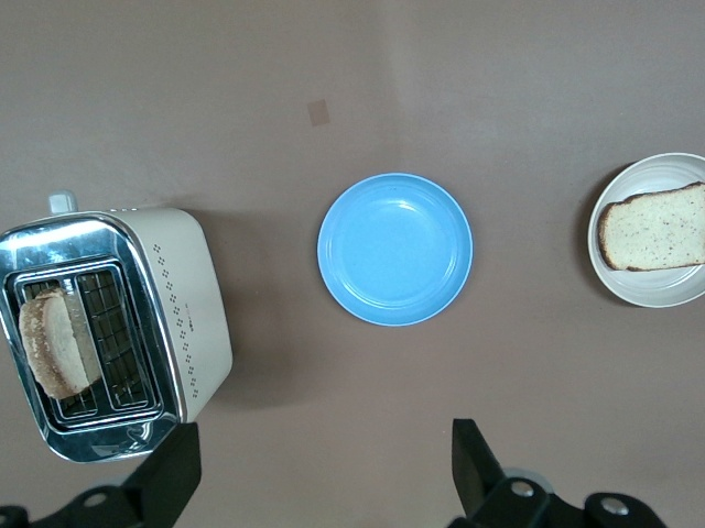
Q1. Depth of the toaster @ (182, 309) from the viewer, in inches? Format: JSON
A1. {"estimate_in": 17.7}

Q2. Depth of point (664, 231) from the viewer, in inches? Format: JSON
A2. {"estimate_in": 21.5}

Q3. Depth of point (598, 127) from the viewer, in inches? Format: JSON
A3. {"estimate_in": 21.4}

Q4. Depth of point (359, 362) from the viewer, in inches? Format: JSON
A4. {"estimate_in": 23.7}

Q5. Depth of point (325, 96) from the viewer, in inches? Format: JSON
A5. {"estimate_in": 21.3}

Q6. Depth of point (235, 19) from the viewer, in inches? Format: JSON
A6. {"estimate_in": 20.8}

